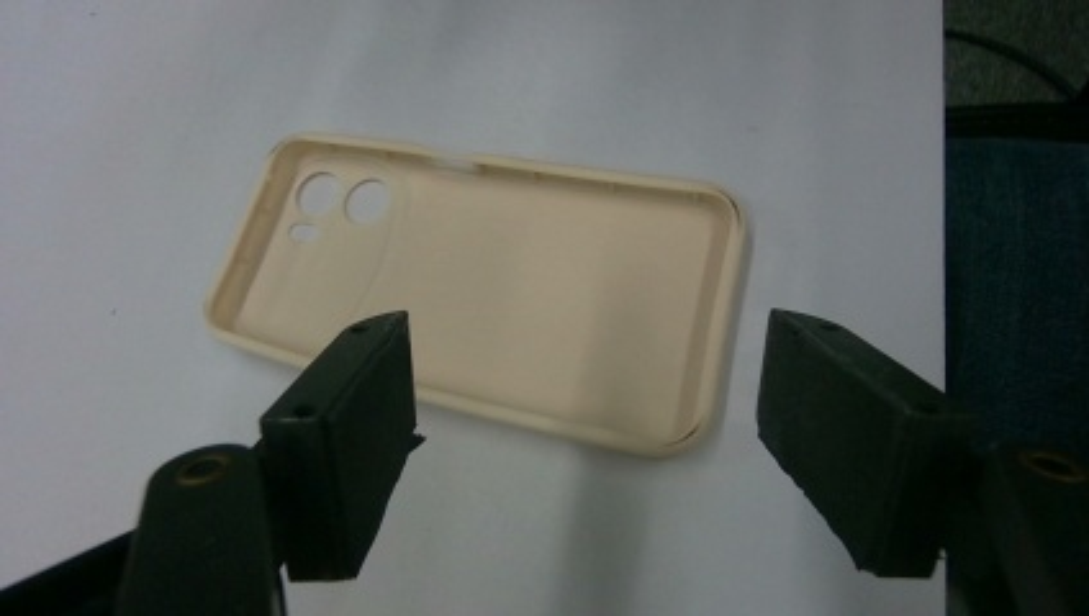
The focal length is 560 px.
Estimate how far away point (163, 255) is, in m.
0.218
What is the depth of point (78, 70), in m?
0.262
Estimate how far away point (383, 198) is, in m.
0.205
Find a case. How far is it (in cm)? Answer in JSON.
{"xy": [558, 268], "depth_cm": 18.1}
